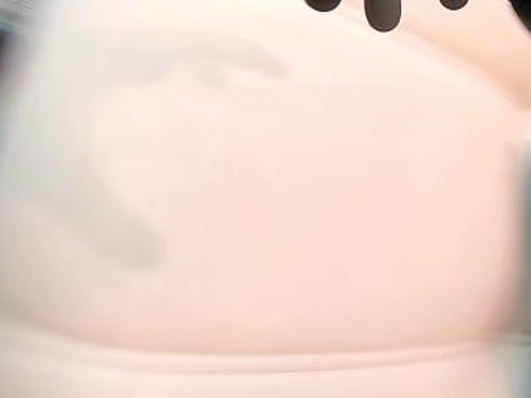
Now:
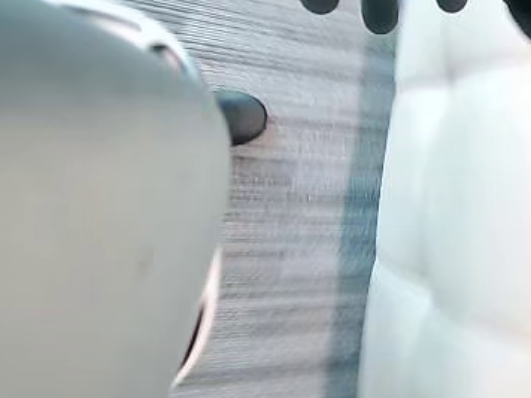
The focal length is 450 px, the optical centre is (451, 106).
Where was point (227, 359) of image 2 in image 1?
out of view
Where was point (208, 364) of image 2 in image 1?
out of view
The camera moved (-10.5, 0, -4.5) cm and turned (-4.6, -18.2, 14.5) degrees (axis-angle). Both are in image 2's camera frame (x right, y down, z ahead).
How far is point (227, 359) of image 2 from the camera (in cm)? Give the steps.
In image 1: out of view, so can't triangulate
Estimated depth ≈ 52.4 cm
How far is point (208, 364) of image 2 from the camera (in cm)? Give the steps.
In image 1: out of view, so can't triangulate
Estimated depth ≈ 51.6 cm
